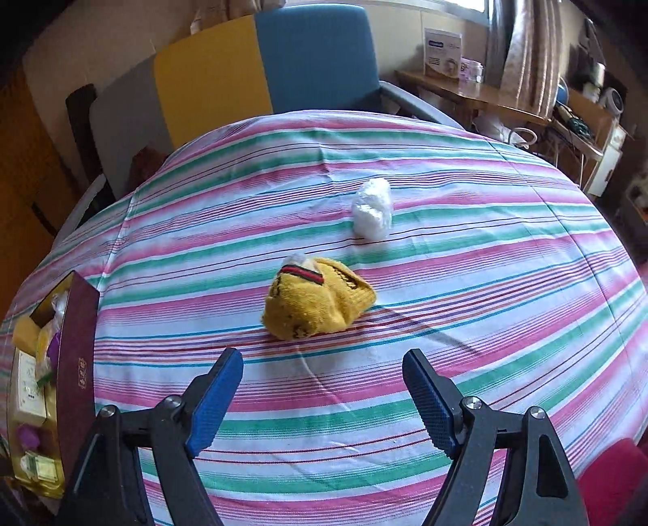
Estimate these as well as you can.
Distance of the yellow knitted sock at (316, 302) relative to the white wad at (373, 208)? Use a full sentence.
The direct distance between the white wad at (373, 208) and the yellow knitted sock at (316, 302) works out to 0.114 metres.
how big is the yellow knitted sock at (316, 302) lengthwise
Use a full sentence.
The longest side of the yellow knitted sock at (316, 302) is approximately 0.080 metres.
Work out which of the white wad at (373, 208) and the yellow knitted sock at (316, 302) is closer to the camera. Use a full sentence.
Measured from the camera, the closer of the white wad at (373, 208) and the yellow knitted sock at (316, 302) is the yellow knitted sock.
